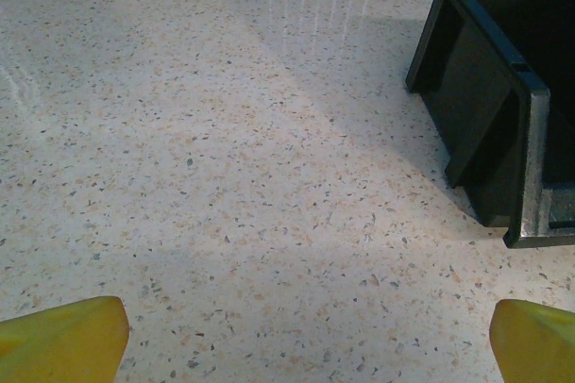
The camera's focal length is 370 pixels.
Input: How far should you strafe to line up with the black bin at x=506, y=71? I need it in centimetres. A rough figure will do. Count right as positive.
Output: 9
Input: How far must the end effector move forward until its tips are level with the black bin? I need it in centimetres. A rough figure will do.
Output: 10
Input: Please report the up or down distance, in the wrist camera image, between the gripper's pointing line and the black bin. I need it in centimetres. A rough figure will do. Positive means up.
Output: 4
